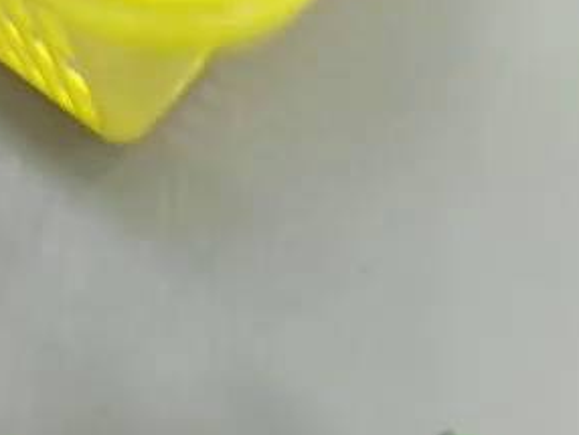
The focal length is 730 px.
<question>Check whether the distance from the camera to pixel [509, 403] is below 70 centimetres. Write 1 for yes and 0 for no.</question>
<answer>1</answer>
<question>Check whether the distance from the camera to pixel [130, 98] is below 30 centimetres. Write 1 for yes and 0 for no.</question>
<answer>1</answer>
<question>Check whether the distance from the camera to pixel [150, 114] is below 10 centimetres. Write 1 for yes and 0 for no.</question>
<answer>0</answer>
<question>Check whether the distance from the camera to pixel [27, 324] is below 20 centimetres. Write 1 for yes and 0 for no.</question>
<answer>0</answer>
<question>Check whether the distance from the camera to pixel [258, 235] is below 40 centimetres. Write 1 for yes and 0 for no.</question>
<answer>1</answer>
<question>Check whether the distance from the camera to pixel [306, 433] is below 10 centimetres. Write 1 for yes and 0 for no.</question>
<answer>0</answer>
